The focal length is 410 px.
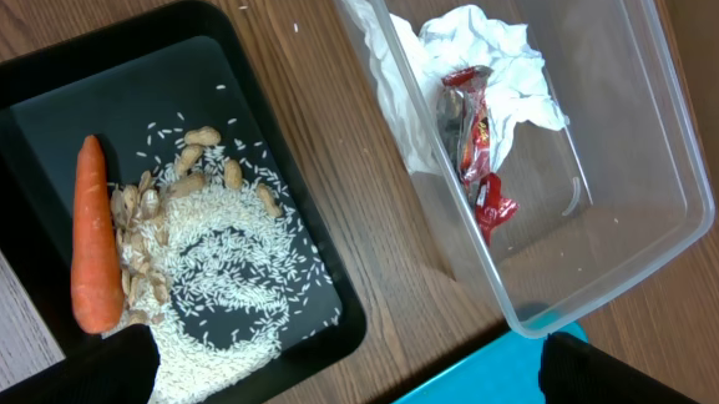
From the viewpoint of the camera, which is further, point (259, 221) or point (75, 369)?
point (259, 221)

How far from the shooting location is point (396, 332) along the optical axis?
1.151ft

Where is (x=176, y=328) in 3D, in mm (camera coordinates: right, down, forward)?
(-139, 96, 301)

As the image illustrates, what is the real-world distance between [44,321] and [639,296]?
52.2 cm

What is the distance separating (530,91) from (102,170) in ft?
1.10

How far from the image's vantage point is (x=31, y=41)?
26.9 centimetres

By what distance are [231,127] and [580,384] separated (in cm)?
28.1

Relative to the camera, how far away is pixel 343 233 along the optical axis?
334 millimetres

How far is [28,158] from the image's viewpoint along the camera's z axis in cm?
27.2

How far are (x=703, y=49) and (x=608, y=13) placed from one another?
0.18 m

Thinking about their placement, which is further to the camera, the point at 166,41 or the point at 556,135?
the point at 556,135

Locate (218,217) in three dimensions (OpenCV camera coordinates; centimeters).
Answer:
(-10.7, 1.2, 30.5)

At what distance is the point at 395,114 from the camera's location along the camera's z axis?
0.33 meters

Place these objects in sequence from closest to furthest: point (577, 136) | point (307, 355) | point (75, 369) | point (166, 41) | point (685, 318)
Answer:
1. point (75, 369)
2. point (166, 41)
3. point (307, 355)
4. point (577, 136)
5. point (685, 318)

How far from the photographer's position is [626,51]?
12.21 inches

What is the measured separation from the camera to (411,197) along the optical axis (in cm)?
34.8

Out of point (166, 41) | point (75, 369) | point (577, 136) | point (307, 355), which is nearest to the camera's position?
point (75, 369)

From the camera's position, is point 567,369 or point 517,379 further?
point 517,379

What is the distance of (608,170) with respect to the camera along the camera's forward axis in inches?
14.44

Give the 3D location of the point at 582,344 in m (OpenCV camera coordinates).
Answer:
(0.046, 0.030, 0.084)

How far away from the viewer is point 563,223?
1.281ft

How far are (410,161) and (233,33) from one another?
6.48 inches

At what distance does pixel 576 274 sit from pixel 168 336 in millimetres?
370
